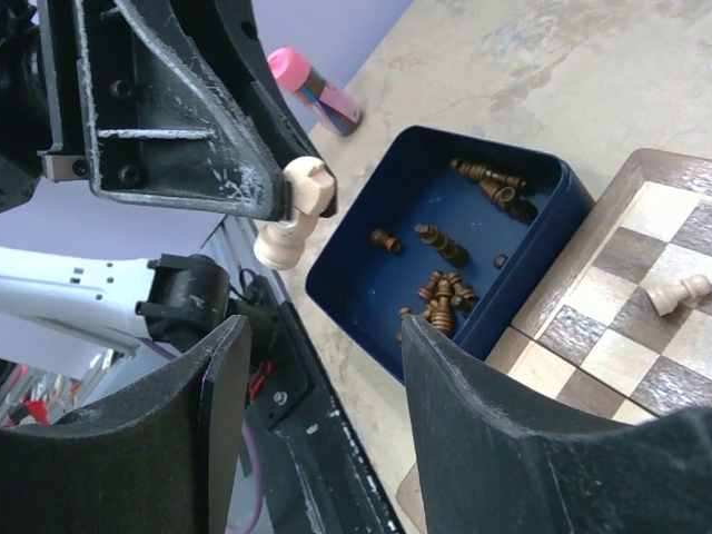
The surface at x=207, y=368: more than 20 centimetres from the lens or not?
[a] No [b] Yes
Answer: [a] No
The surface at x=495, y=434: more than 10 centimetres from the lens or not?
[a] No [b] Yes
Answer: [a] No
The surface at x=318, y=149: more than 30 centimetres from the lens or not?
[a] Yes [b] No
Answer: [a] Yes
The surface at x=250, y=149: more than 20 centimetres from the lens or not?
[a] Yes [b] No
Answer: [b] No
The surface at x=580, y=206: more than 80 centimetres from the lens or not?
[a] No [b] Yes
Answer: [a] No
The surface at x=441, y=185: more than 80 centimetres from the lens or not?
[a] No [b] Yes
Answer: [a] No
